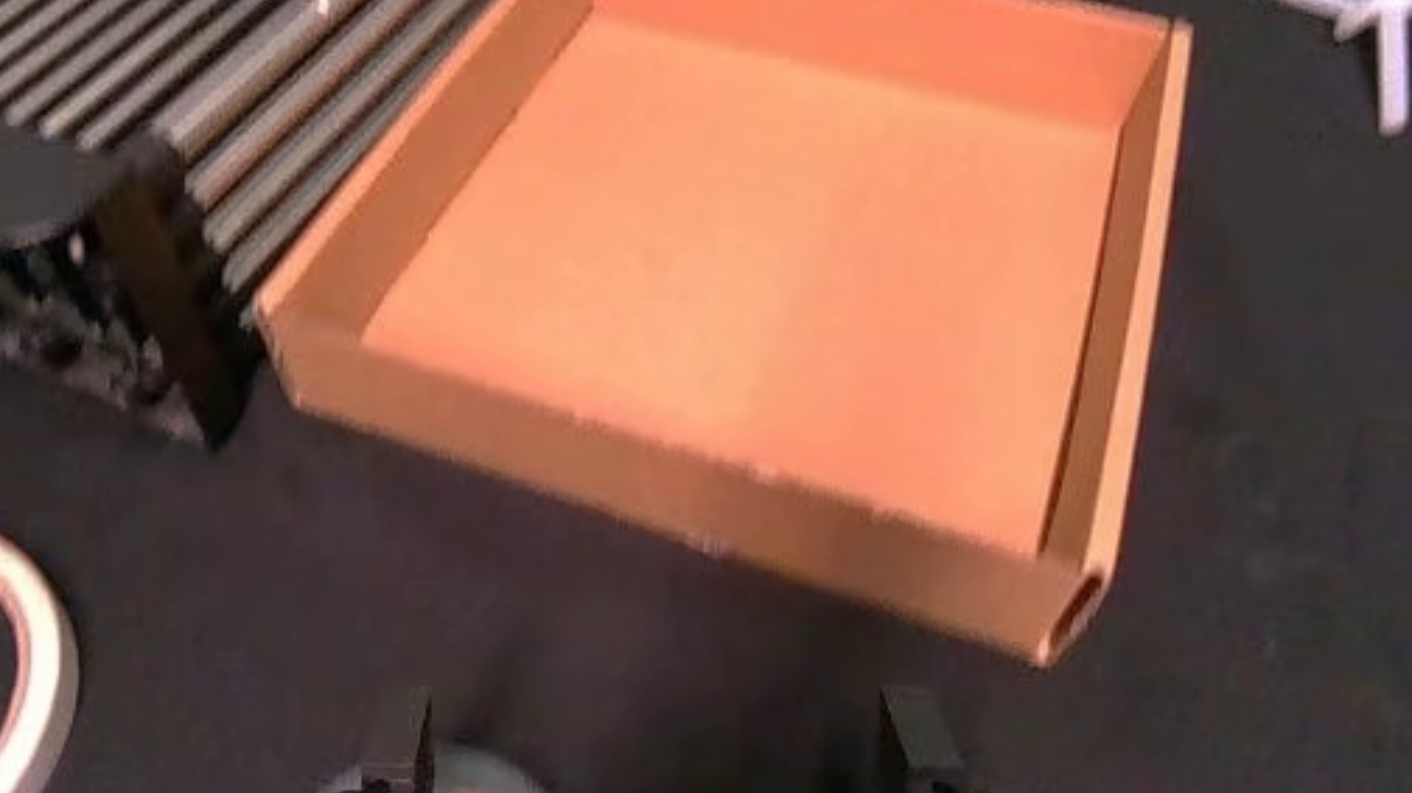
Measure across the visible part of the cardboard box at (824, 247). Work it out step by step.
True size ≈ 20.2 cm
Endpoints: (411, 107), (1146, 356)
Size in pixels = √((1146 − 411)² + (356 − 107)²) = 776 px
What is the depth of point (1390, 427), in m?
0.284
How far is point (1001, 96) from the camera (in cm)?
36.6
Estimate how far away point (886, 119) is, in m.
0.366
